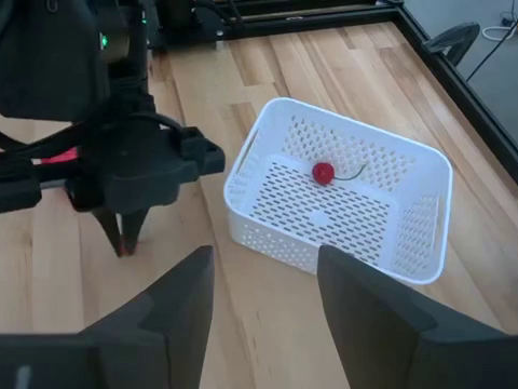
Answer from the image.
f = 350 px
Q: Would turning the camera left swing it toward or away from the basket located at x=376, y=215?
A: Away from.
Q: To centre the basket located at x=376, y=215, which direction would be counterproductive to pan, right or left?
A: Left.
